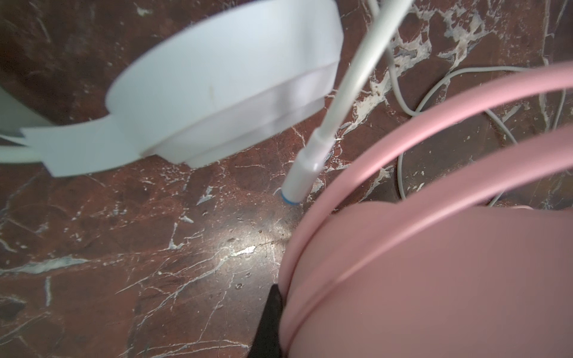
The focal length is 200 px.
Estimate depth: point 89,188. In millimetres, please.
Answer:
That's 130 millimetres.
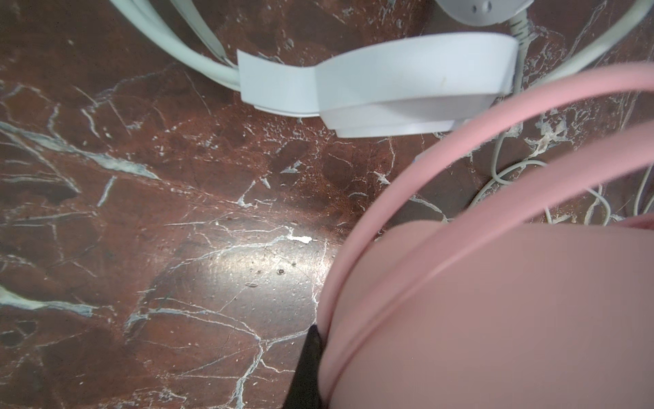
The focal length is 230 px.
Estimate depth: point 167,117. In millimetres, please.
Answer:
That's 141 millimetres.
